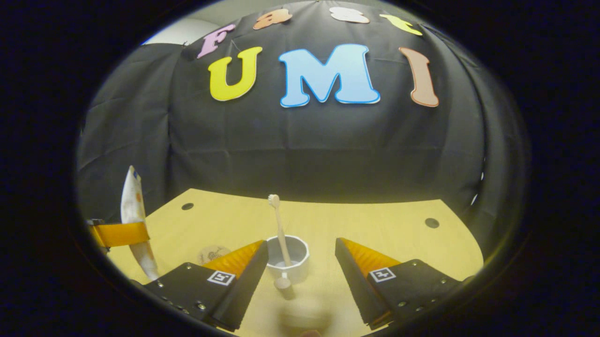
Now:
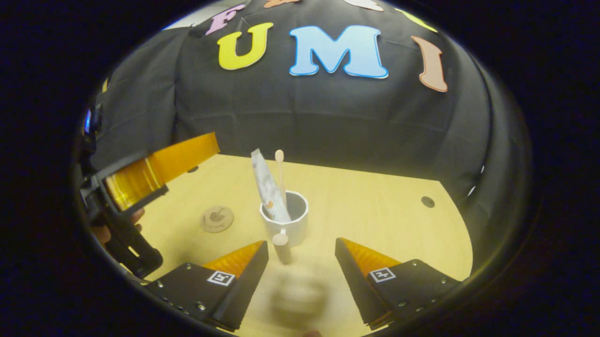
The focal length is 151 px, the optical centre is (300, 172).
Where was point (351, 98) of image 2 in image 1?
[344, 129]
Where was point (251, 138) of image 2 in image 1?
[246, 177]
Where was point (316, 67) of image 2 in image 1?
[307, 97]
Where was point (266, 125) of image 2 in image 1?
[260, 161]
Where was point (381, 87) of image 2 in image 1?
[374, 113]
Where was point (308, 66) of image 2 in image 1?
[299, 96]
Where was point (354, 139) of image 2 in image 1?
[350, 171]
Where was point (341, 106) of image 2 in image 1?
[335, 138]
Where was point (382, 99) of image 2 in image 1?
[375, 126]
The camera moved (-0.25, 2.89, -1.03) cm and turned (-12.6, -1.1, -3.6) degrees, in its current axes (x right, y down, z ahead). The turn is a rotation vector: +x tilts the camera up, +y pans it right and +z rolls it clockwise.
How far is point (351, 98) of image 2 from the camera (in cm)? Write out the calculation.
Match in image 1: (344, 129)
Lens distortion: too large to triangulate
Depth ≈ 45.2 cm
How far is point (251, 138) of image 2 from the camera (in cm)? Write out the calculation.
Match in image 1: (246, 177)
Lens distortion: too large to triangulate
Depth ≈ 67.6 cm
